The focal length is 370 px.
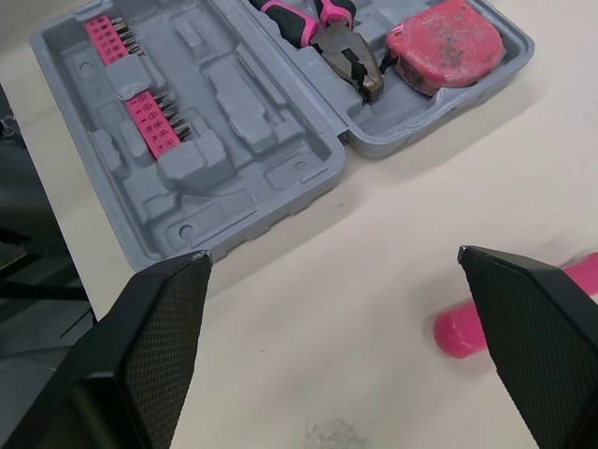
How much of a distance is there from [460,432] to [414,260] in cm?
7.6

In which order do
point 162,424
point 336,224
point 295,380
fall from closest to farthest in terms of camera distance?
point 162,424
point 295,380
point 336,224

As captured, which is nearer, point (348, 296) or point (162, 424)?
point (162, 424)

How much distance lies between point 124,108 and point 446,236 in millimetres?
193

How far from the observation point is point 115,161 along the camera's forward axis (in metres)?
0.196

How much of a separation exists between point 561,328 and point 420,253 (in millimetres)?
119

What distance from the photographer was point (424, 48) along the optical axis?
7.94 inches

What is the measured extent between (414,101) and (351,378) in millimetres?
150

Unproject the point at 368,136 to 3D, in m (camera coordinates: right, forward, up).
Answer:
(0.035, 0.186, 0.046)

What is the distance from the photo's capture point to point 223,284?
7.11 inches

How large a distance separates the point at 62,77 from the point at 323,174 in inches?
6.78

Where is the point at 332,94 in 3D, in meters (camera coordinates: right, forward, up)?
(0.018, 0.201, 0.072)

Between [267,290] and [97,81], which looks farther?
[97,81]

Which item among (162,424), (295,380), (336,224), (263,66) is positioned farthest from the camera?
(263,66)

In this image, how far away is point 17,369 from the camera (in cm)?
25.0

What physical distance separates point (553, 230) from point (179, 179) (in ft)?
0.624

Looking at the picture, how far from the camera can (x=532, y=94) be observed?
21.1cm

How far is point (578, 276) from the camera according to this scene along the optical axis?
6.19 inches

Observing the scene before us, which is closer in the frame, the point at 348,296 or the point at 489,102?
the point at 348,296

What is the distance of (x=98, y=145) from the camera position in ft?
0.657

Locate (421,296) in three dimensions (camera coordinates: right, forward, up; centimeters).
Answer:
(5.8, 17.4, -3.3)

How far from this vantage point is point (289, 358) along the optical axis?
0.168 meters

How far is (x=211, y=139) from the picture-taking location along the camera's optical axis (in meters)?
0.194
